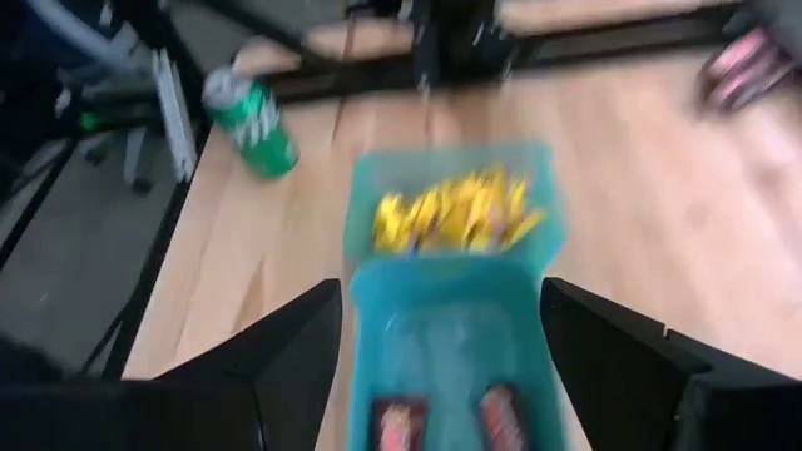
Edge to edge, the green can at (241,104) spans 5.9 cm.
The distance separating the green can at (241,104) and the dark brown candy bar at (503,421) is roughly 37.3 cm.
